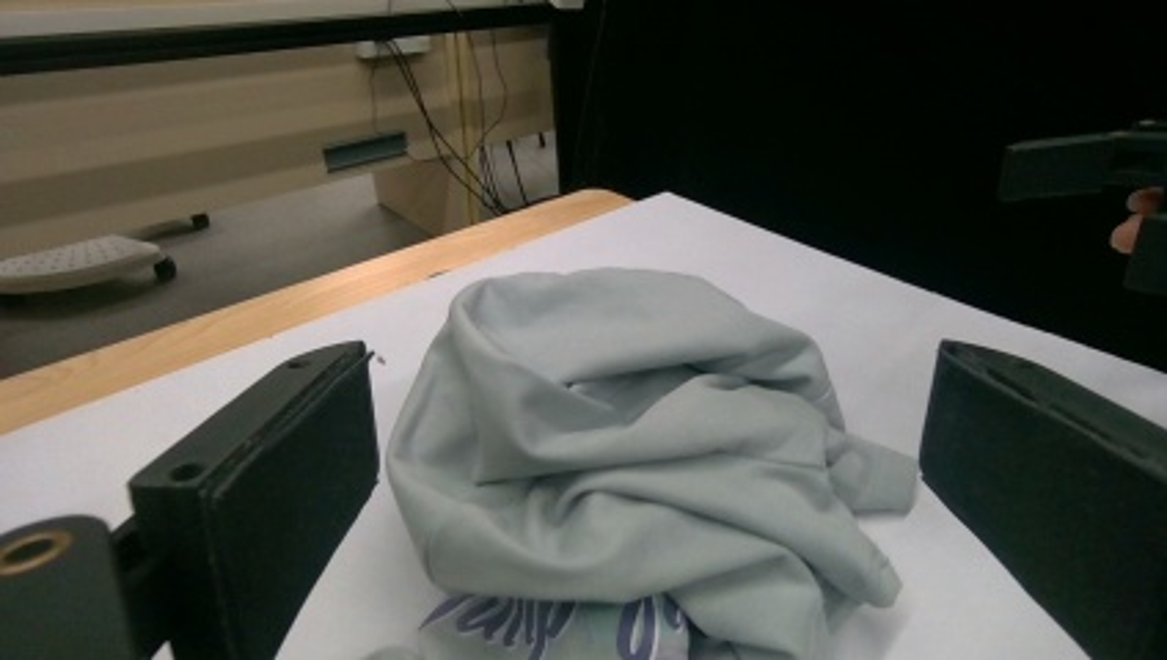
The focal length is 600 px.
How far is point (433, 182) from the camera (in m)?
1.82
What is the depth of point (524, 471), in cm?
20.8
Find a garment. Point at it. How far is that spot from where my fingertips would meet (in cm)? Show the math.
Where the fingertips would meet: pixel (638, 364), depth ≈ 11.2 cm
Garment: pixel (626, 460), depth ≈ 20.7 cm
Forward = object depth − fingertip depth = 20.7 − 11.2 = 9.5 cm
Right of the fingertips ≈ 0.5 cm
Down from the fingertips ≈ 3.9 cm
Distance = √(forward² + right² + down²) = √(9.5² + 0.5² + 3.9²) = 10.3 cm
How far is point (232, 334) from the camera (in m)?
0.43
